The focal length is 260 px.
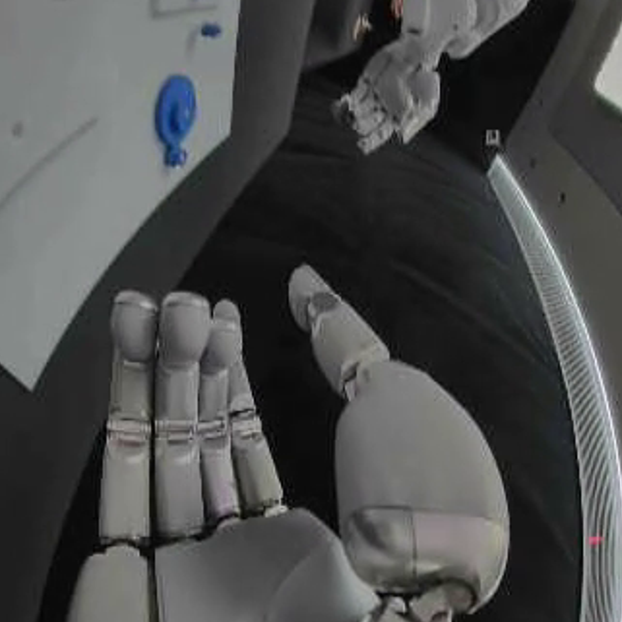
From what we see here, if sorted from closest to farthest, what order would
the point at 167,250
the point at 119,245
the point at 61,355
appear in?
the point at 61,355
the point at 119,245
the point at 167,250

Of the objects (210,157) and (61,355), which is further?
(210,157)

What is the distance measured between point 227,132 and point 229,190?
0.350 ft

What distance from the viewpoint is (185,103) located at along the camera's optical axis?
220 mm

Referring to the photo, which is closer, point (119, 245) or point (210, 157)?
point (119, 245)

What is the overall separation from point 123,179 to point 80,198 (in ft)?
0.16

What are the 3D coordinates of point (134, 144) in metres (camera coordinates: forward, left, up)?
(0.188, 0.154, 0.128)

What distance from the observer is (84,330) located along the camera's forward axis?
0.19 m

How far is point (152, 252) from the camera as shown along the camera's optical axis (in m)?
0.28

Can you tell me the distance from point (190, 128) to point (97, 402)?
27.3 centimetres

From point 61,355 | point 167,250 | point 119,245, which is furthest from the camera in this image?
point 167,250

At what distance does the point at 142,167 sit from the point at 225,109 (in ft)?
0.56

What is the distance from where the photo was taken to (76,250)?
158 mm

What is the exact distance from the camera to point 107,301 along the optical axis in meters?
0.22

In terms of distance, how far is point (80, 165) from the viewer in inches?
5.40

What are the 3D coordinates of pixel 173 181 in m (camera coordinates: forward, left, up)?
(0.269, 0.157, 0.128)

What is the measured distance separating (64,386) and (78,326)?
0.05m

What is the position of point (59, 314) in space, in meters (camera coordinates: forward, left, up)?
(0.154, 0.209, 0.007)

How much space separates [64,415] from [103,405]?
2.72 inches

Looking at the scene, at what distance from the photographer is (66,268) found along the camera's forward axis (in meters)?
0.15

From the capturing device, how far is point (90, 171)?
148 millimetres

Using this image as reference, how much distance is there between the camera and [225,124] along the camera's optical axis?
0.34 m
